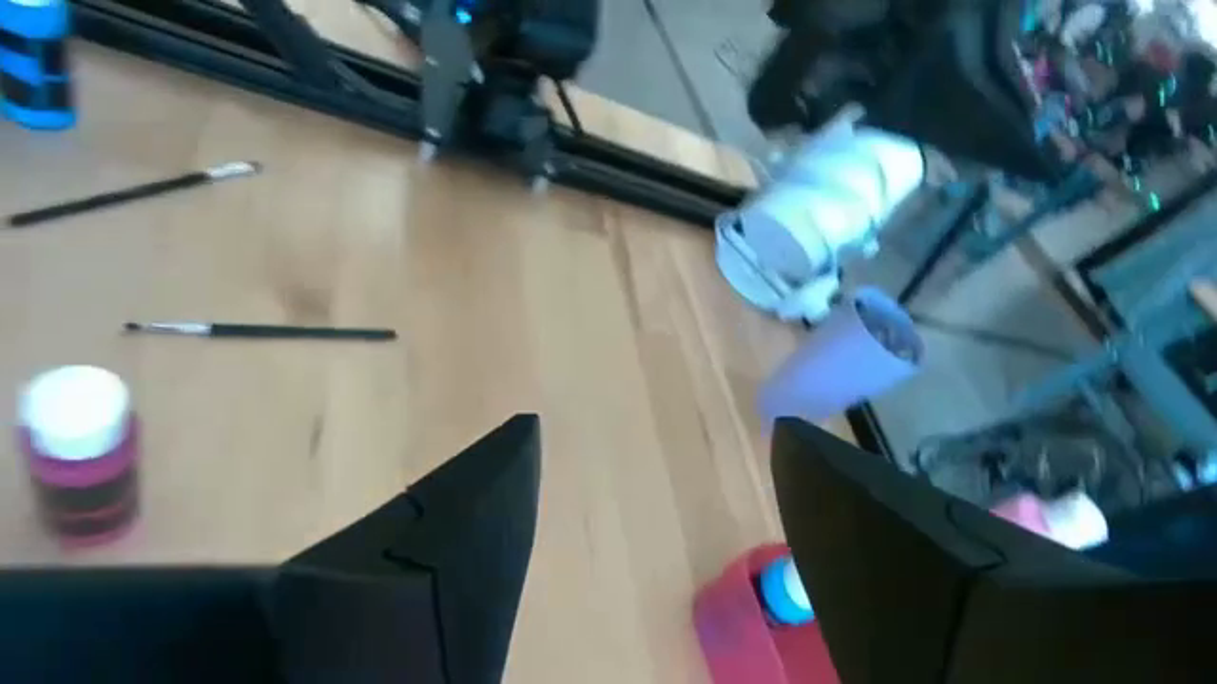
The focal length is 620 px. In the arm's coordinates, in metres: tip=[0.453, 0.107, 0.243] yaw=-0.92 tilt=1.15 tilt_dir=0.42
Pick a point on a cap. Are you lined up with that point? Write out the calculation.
Cap: at (73, 407)
Spot straight below the gripper: below the image
Gap right in the image ≈ -0.134 m
Gap up in the image ≈ 0.060 m
Image right, in the arm's axes = (cos(yaw), sin(yaw)) = (cos(-0.92), sin(-0.92)) = (0.606, -0.796)
Image up, in the arm's axes = (-sin(yaw), cos(yaw)) = (0.796, 0.606)
Move = gap right × image right + gap up × image up = -0.134 × (0.606, -0.796) + 0.060 × (0.796, 0.606) = (-0.033, 0.143) m
Goal = tip + move = (0.453, 0.107) + (-0.033, 0.143) = (0.420, 0.250) m
Distance to move = √((-0.033)² + 0.143²) = 0.147 m
Lined up (within 0.02 m)? 0.147 ≥ 0.02, so no
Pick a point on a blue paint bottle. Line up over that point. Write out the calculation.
Blue paint bottle: at (40, 113)
Spot straight below the gripper: below the image
Gap right in the image ≈ -0.263 m
Gap up in the image ≈ 0.276 m
Image right, in the arm's axes = (cos(yaw), sin(yaw)) = (cos(-0.92), sin(-0.92)) = (0.606, -0.796)
Image up, in the arm's axes = (-sin(yaw), cos(yaw)) = (0.796, 0.606)
Move = gap right × image right + gap up × image up = -0.263 × (0.606, -0.796) + 0.276 × (0.796, 0.606) = (0.060, 0.377) m
Goal = tip + move = (0.453, 0.107) + (0.060, 0.377) = (0.513, 0.484) m
Distance to move = √(0.060² + 0.377²) = 0.382 m
Already lined up (within 0.02 m)? 0.382 ≥ 0.02, so no
